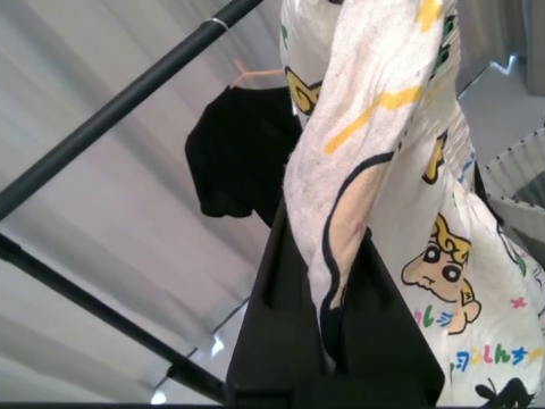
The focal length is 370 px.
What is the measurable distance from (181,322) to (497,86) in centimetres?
180.6

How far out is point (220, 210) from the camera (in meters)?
0.76

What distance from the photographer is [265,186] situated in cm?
68.2

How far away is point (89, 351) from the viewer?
51.68 inches

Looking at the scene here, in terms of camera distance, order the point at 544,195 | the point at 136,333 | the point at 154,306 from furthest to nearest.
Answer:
the point at 154,306 > the point at 544,195 > the point at 136,333

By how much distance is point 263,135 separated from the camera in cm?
59.3

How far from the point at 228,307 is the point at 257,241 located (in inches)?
15.59

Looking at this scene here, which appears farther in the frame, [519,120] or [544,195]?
[519,120]

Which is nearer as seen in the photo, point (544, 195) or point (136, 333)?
point (136, 333)

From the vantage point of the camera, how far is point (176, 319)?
1498mm

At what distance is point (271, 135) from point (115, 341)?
44.60 inches

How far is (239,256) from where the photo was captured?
1.44 metres

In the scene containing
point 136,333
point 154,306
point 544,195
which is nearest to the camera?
point 136,333

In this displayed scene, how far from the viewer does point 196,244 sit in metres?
1.32

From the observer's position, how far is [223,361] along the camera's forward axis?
5.037 ft

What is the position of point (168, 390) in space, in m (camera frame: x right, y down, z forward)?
(-0.433, 0.780, 1.542)

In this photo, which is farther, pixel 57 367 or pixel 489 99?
pixel 489 99

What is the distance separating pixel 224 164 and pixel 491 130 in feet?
4.67

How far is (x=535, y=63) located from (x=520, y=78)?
132 millimetres

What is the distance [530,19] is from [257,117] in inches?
60.40

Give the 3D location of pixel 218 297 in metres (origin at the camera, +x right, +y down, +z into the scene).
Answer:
(-0.224, 0.393, 1.562)

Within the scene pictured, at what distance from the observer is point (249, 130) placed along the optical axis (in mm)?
595

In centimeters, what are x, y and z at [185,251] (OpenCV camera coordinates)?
(-30.5, 16.8, 131.3)
